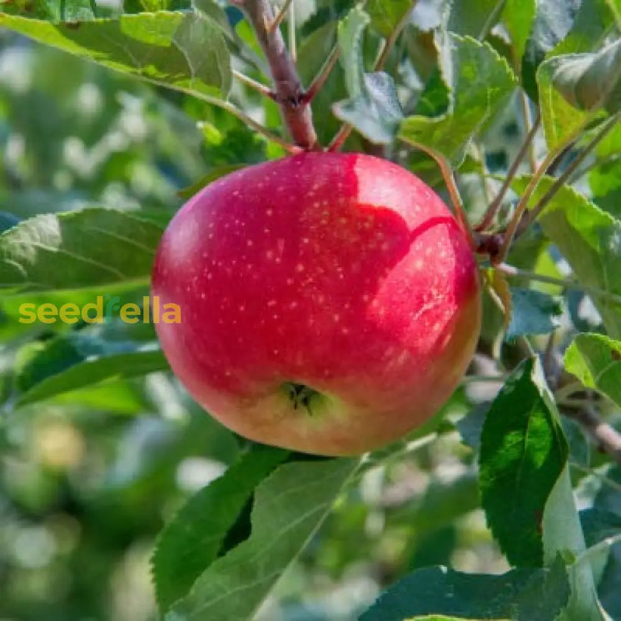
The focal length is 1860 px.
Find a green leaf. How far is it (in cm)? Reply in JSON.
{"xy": [520, 463], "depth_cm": 47.9}
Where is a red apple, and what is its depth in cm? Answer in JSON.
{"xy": [318, 302], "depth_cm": 43.8}
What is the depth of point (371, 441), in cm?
47.1
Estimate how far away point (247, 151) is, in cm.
54.9
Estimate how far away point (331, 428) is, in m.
0.463
